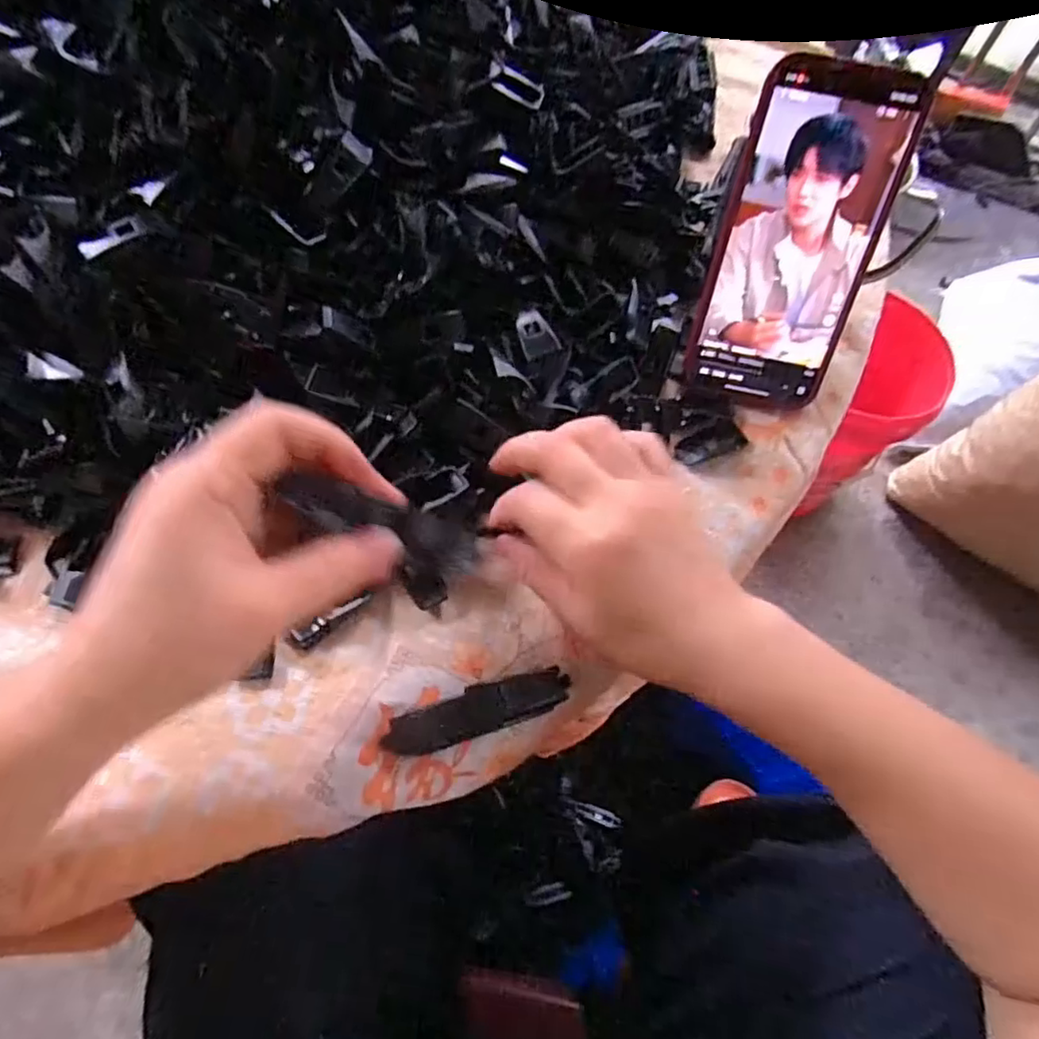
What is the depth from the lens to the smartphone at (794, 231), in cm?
31.7
